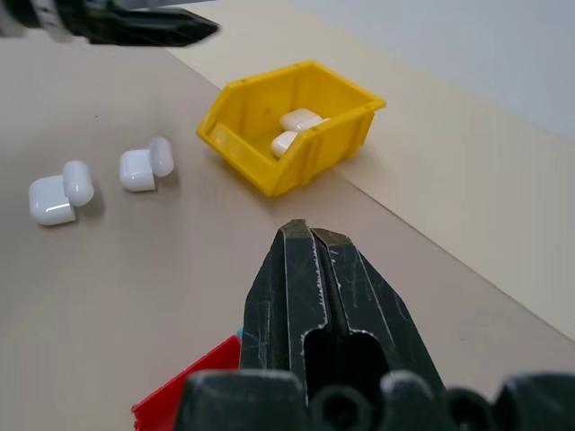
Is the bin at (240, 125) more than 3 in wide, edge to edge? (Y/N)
Y.

